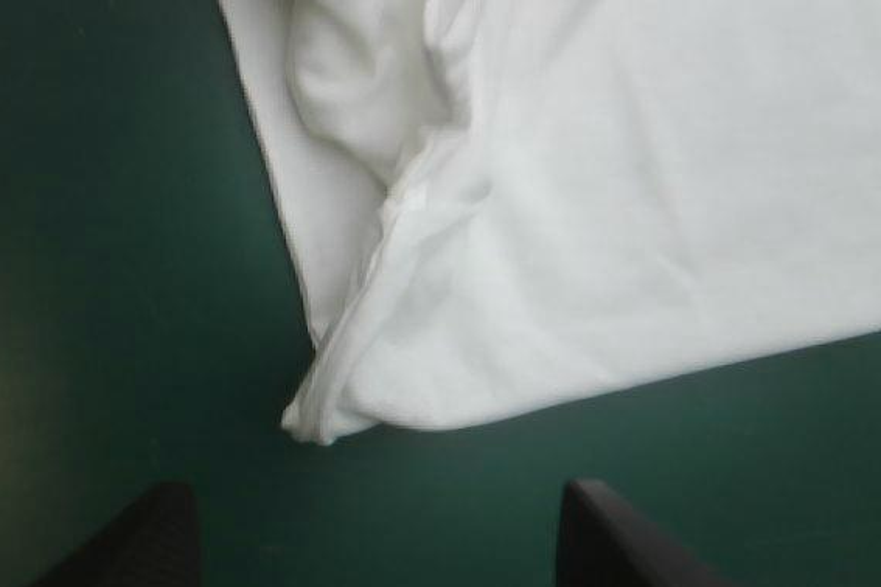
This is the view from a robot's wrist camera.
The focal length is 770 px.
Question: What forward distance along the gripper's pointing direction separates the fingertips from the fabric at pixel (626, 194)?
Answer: 6.3 inches

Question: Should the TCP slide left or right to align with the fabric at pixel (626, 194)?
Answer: right

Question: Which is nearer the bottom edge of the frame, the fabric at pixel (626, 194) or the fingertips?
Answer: the fingertips

